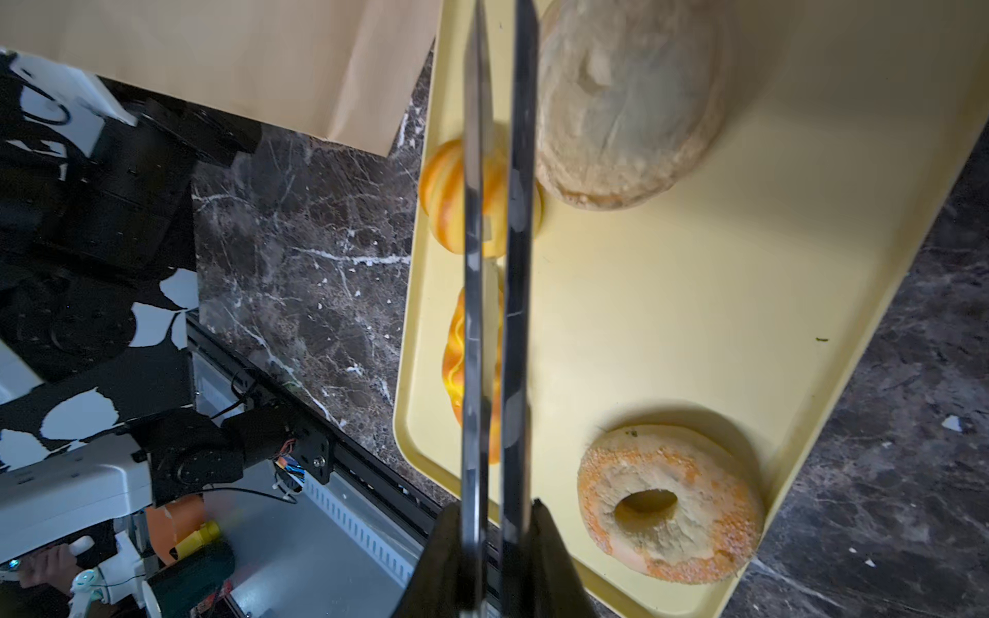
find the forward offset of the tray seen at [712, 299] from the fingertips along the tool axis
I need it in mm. Around 114 millimetres to go.
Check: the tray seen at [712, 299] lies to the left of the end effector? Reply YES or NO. NO.
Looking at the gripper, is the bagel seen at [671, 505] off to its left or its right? I'm going with right.
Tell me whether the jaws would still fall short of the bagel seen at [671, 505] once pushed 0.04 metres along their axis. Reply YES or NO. YES.
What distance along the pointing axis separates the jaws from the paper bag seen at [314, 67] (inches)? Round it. 8 inches or so.
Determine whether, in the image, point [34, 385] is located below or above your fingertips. In the image, point [34, 385] is above the fingertips.
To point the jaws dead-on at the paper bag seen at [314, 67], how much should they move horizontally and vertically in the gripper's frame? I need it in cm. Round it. Shift 12 centimetres to the left and 12 centimetres up.
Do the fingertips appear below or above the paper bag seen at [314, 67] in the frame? The fingertips appear below the paper bag seen at [314, 67] in the frame.
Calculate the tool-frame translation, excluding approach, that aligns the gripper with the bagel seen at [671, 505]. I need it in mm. The sideways and vertical offset from the gripper's axis to the bagel seen at [671, 505] is 105 millimetres to the right and 95 millimetres down.
